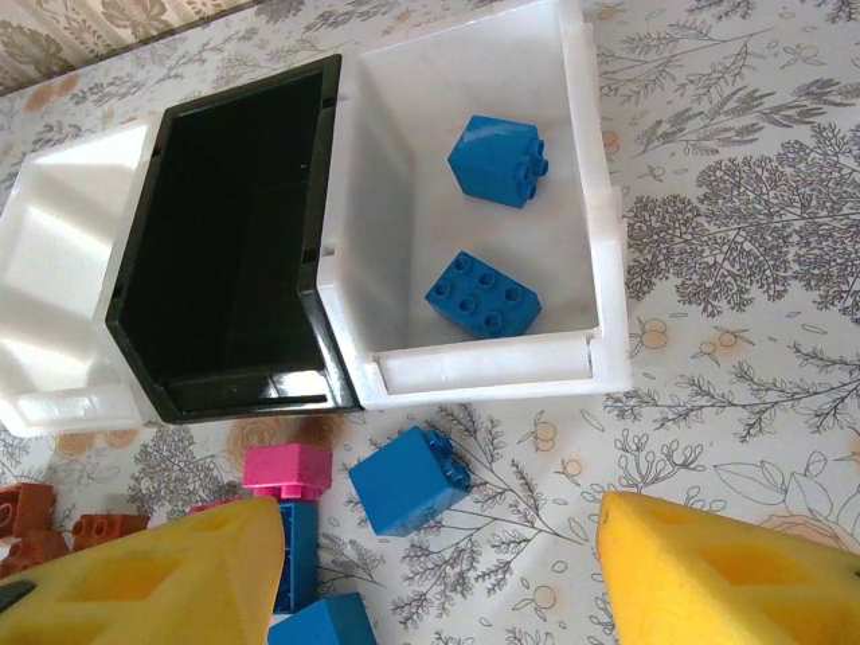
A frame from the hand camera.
distance left right from fingers to the orange brick at (94, 530)? Use cm. Reply in plain English. -> About 19cm left, I think.
how far the blue lego at (410, 480) from gripper fingers
Use cm. Reply in plain English. -> approx 14cm
How far must I push the gripper forward so the fingertips line up with the blue brick at (476, 296)? Use cm. Reply in plain English. -> Around 17cm to go.
The pink brick at (293, 470) is on the left or the right of the end effector? Reply in plain English. -> I'm going with left.
Guess how far the pink brick at (293, 470) is from the lens. Use cm. Reply in plain English. -> The pink brick at (293, 470) sits about 25cm away.
in gripper frame, up/down to the orange brick at (94, 530)? Use cm. Reply in plain English. -> Looks like 15cm down.
find the forward offset of the orange brick at (94, 530) from the fingertips along the approach axis
Use cm. Reply in plain English. -> Approximately 14cm.
